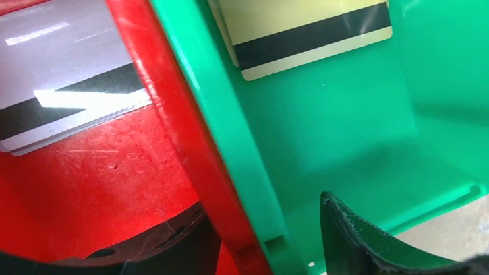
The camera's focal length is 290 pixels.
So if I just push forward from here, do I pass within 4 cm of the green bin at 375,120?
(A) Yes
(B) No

B

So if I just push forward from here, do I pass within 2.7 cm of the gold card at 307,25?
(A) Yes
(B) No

B

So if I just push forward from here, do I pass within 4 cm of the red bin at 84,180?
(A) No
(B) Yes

A

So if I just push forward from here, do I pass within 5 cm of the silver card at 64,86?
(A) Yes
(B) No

B

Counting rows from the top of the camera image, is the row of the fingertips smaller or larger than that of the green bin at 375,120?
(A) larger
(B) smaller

A

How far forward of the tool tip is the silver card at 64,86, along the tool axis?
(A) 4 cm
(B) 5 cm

A

